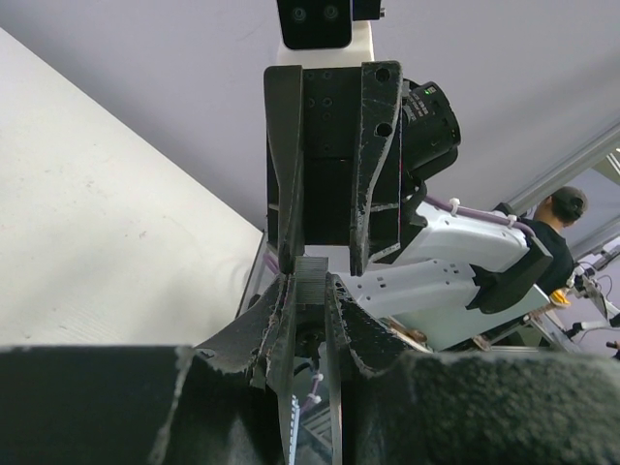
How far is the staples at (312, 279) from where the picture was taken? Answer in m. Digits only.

0.151

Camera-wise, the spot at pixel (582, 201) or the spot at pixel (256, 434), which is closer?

spot at pixel (256, 434)

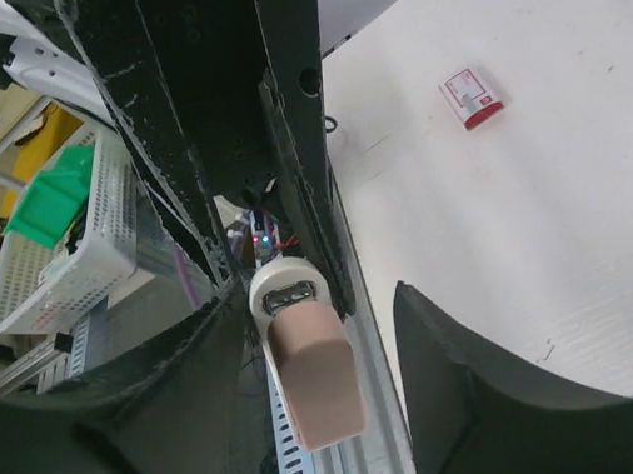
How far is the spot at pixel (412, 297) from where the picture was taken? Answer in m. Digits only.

0.128

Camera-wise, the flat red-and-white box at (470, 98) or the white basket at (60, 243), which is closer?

flat red-and-white box

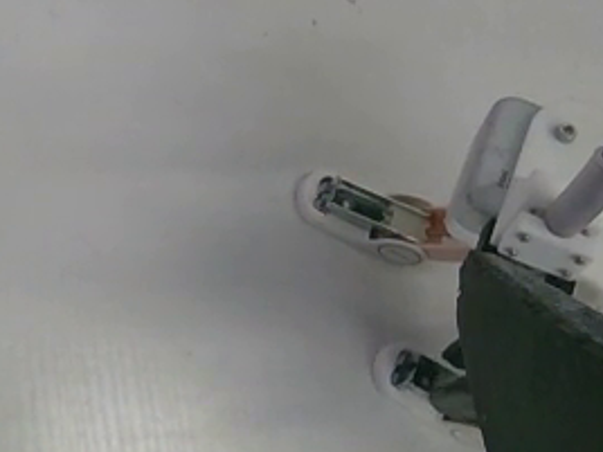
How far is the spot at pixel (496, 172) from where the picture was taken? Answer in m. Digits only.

0.252

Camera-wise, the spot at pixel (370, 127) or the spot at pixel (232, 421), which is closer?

spot at pixel (232, 421)

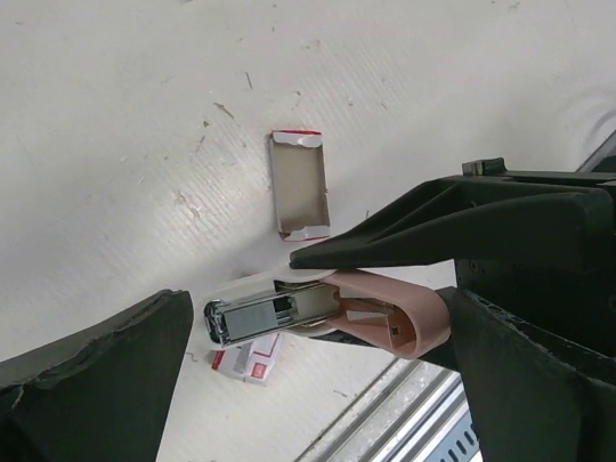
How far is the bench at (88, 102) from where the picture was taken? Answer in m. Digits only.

0.278

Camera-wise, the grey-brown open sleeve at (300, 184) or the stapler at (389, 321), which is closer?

stapler

